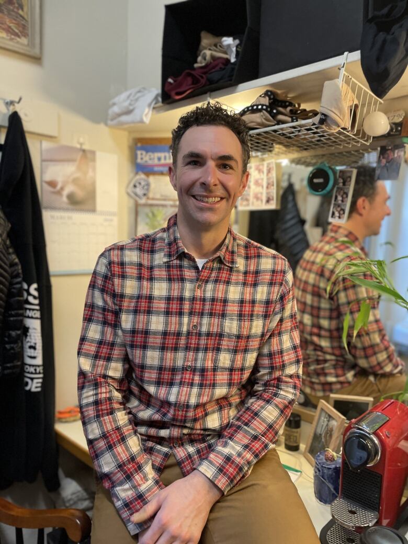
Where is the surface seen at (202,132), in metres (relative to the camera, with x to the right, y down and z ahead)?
(0.00, -0.37, 1.06)

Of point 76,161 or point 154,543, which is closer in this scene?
point 154,543

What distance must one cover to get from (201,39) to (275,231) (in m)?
1.19

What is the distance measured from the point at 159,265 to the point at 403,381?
1185mm

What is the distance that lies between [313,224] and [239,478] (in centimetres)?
207

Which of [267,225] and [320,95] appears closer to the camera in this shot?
[320,95]

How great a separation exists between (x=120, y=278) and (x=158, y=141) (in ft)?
3.71

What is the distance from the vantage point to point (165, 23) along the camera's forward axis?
149cm

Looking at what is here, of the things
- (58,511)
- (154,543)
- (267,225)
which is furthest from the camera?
(267,225)

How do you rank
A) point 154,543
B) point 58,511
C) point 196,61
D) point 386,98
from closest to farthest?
point 154,543, point 58,511, point 386,98, point 196,61

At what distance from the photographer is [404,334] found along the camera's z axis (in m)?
2.65

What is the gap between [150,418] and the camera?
3.36 feet

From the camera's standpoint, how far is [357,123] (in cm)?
119

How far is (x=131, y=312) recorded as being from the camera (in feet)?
3.39

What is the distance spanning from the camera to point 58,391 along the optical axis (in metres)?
1.83

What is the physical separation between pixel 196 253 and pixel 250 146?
56cm

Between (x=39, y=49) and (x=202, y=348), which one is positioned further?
(x=39, y=49)

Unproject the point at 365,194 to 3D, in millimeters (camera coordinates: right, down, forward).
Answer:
(708, -341, 1768)

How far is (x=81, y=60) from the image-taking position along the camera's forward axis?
1.82 m

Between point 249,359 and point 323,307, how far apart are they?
752 mm

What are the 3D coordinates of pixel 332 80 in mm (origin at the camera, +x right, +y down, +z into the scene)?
(348, -520, 1094)

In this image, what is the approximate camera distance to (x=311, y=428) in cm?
139

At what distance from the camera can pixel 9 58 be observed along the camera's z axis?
5.19 feet
